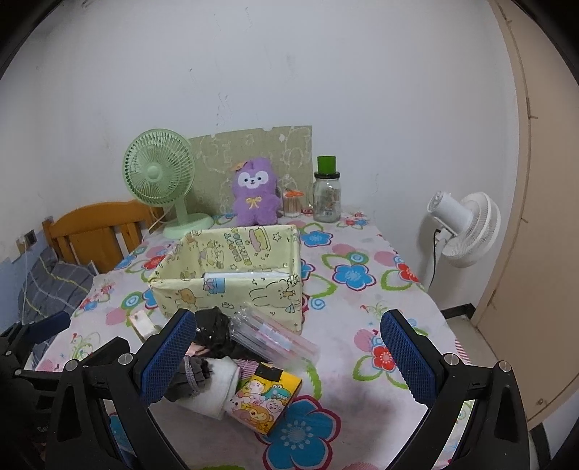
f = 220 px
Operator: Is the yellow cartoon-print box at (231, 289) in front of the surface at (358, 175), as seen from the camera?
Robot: yes
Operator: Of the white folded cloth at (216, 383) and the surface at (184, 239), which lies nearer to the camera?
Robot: white folded cloth at (216, 383)
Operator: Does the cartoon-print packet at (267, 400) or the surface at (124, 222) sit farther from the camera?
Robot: surface at (124, 222)
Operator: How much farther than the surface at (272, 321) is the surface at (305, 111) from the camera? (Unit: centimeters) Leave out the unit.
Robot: 36.9
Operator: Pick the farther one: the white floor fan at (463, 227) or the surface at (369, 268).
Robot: white floor fan at (463, 227)
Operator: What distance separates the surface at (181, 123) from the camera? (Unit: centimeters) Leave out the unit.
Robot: 60.8
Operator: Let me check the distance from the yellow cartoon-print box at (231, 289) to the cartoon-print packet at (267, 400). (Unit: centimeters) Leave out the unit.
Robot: 12.7
